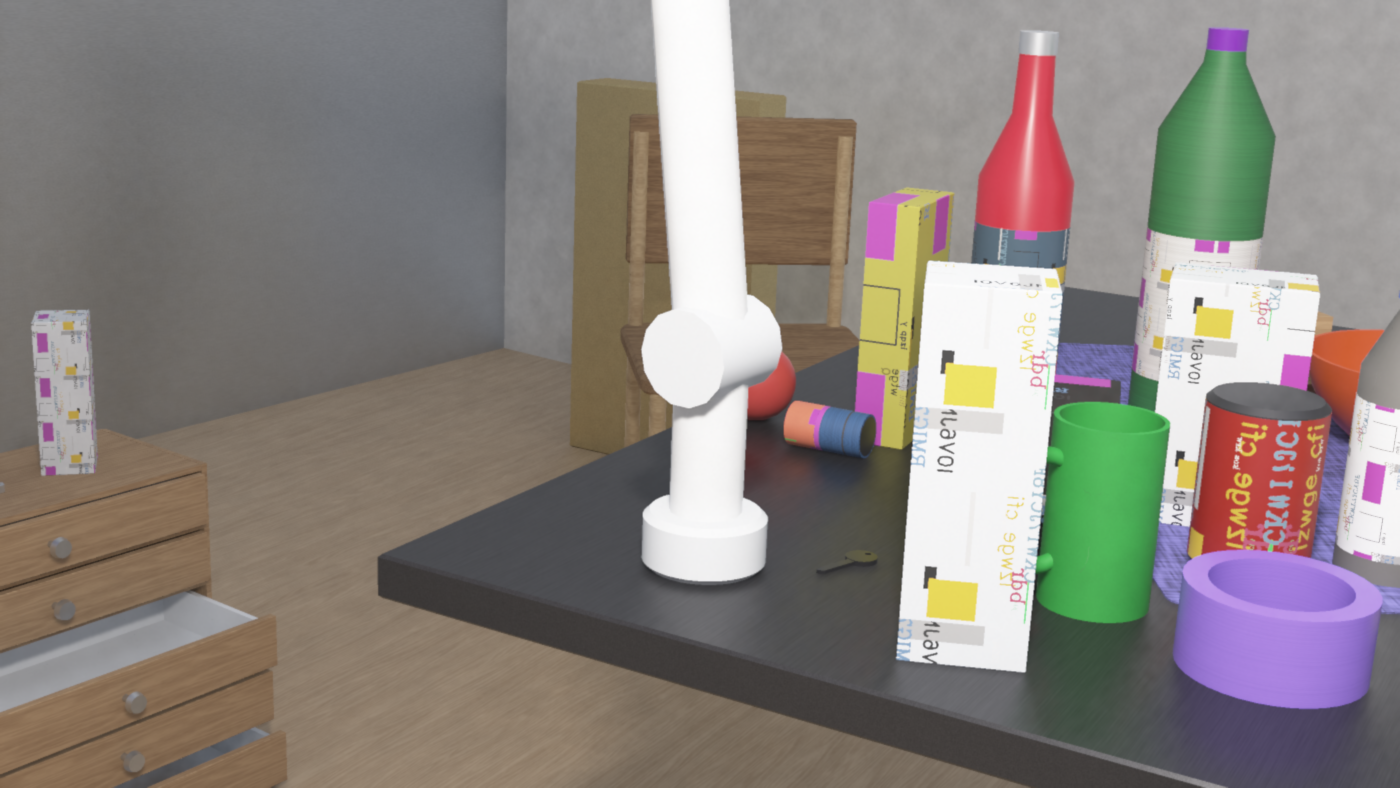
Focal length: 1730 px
**Question:** the roll of tape, width
[millimeters]
**Answer:** ~100 mm.

**Question:** How far off is the roll of tape from whoever took this picture? [millimeters]
**Answer:** ~883 mm.

**Question:** How far is the roll of tape @ (1277, 639) to the box @ (897, 304)? [millimeters]
**Answer:** ~457 mm.

**Question:** The mug and the box @ (897, 304): which one is nearer to the camera?
**Answer:** The mug.

